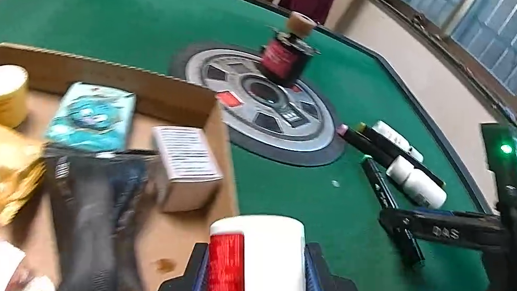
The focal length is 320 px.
- Asked to hand over the right-hand one of the two as seen in the picture, which would you give, the yellow tape roll or the black pouch?
- the black pouch
- To drag a cursor across this photo from the yellow tape roll to the black pouch, which way would you move the mouse, left or right?
- right
- A gripper starting at the camera moves straight at a fixed speed. Which of the teal packet at <90, 122> or the black pouch takes more time to reach?
- the teal packet
- If the only one of the black pouch and the teal packet at <90, 122> left unmoved is the one nearest the lens, is the teal packet at <90, 122> left unmoved?
- no
